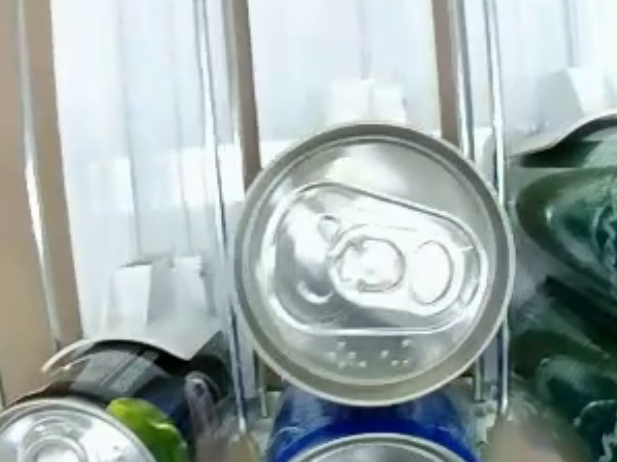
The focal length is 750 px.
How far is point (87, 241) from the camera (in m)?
0.27
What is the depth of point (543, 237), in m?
0.21
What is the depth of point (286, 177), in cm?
13.0
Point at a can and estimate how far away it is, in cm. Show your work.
Location: (373, 249)
Edges: (373, 125), (373, 405)
Size in the image = 405 - 125 = 280 px
Physical size ≈ 5.0 cm
Depth = focal length × physical size / size in the image = 750 × 5.0 / 280 = 13.4 cm
